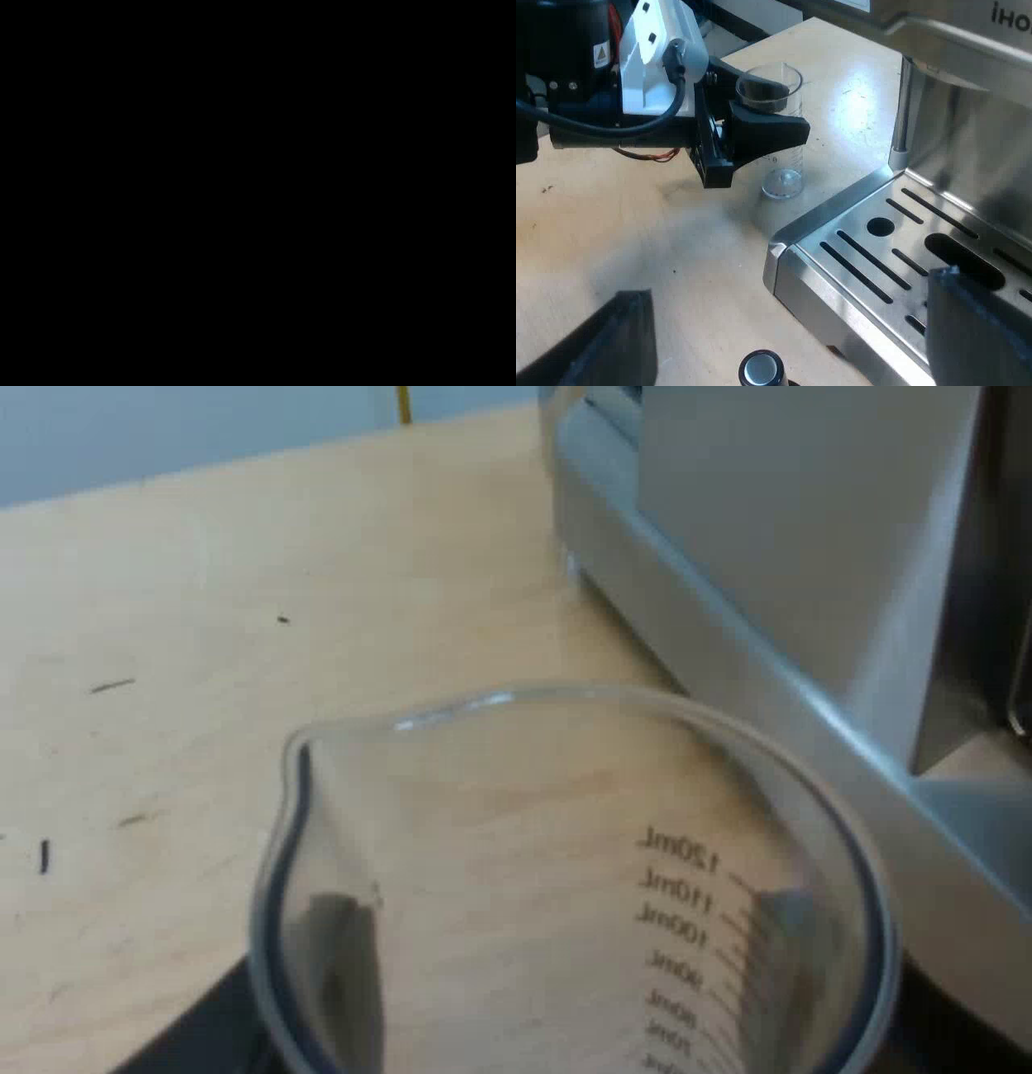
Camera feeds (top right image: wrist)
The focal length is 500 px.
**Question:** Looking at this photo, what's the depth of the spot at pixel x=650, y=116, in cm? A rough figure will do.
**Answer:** That's 35cm.

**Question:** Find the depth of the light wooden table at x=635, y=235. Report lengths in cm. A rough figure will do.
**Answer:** It's about 46cm away.

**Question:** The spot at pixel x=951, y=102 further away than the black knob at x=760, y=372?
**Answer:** yes

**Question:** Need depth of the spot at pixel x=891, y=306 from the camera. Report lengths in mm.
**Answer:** I'd say 306mm.

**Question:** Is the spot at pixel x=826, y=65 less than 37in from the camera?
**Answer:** yes

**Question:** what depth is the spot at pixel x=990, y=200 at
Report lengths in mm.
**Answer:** Close to 336mm.

